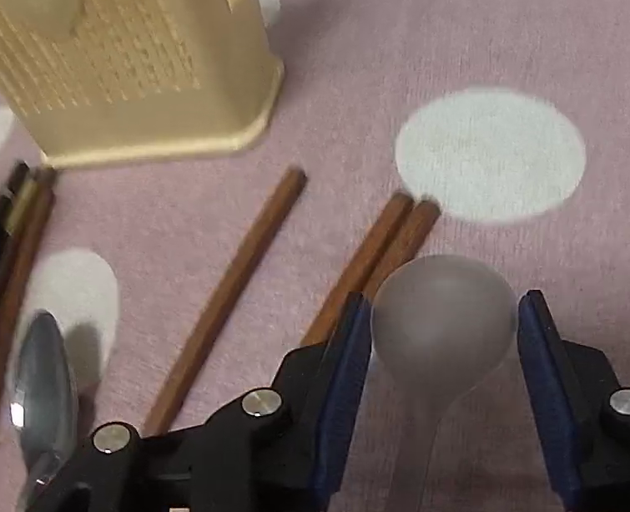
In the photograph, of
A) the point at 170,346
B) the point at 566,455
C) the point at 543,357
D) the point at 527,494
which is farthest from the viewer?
the point at 170,346

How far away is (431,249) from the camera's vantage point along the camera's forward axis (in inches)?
6.39

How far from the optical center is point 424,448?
129 millimetres

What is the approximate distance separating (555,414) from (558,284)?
7.9cm

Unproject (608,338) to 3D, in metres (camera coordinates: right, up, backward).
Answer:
(0.082, -0.026, -0.129)

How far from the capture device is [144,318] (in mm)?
177

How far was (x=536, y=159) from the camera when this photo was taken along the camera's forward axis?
0.170 metres

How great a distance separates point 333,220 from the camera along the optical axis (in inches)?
7.06

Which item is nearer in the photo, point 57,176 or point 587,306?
point 587,306

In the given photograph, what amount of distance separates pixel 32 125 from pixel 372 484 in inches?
8.57

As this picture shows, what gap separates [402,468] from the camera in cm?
12.8

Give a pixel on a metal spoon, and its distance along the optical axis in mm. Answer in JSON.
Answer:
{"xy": [44, 397], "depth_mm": 150}

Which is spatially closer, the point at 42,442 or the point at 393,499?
the point at 393,499

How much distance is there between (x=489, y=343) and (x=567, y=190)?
75 mm

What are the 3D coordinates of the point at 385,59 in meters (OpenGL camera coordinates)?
(0.031, 0.091, -0.224)

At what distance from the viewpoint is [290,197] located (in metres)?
0.187

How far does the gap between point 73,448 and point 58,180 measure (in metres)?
0.139

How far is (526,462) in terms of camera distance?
11.9 cm

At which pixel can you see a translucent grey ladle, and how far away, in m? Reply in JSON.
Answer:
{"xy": [443, 321], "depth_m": 0.121}
